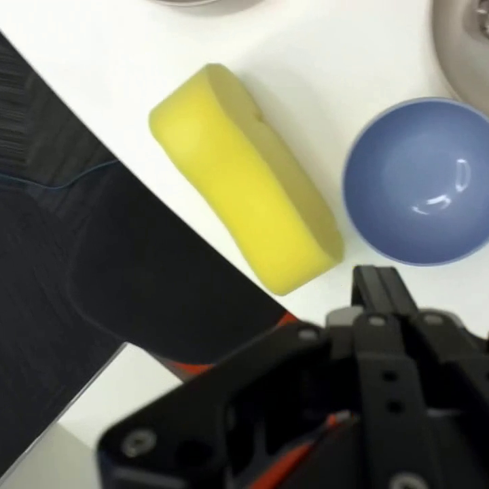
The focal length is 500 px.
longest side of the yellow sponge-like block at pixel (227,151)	21cm
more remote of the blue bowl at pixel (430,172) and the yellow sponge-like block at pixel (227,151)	The blue bowl
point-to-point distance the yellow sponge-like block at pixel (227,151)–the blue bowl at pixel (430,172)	21cm
